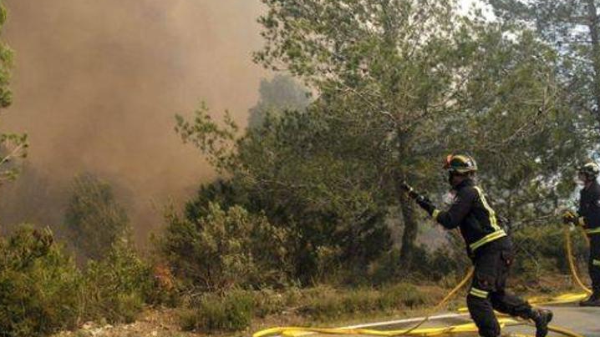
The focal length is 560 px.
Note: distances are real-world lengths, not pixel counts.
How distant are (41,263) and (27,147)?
1.82 metres

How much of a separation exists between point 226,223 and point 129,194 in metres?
12.4

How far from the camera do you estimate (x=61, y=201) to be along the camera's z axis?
20.7 m

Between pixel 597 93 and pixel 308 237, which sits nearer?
pixel 308 237

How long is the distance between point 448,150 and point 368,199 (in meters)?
1.79

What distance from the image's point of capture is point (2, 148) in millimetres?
7203

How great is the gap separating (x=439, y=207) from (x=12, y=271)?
728cm

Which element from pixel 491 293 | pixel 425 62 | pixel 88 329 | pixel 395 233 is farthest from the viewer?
pixel 395 233

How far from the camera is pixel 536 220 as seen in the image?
9.57 metres

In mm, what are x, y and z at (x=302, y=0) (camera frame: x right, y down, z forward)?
(49, -2903, 9646)

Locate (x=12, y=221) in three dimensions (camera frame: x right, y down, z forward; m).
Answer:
(-9.72, 1.79, 18.72)

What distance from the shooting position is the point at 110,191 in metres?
20.7

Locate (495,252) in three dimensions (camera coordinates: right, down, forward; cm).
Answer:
(155, 67, 455)

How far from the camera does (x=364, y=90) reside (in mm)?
8811

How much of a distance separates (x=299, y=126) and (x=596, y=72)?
22.9ft

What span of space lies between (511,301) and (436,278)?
5.19 metres

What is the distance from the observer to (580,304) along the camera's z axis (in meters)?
7.19

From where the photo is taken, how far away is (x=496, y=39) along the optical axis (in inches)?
355

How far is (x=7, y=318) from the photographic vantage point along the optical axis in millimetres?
5448

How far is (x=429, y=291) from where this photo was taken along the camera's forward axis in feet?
27.6

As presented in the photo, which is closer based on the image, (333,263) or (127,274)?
(127,274)

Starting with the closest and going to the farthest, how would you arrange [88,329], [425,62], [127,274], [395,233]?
[88,329]
[127,274]
[425,62]
[395,233]

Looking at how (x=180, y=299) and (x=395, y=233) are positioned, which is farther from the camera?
(x=395, y=233)
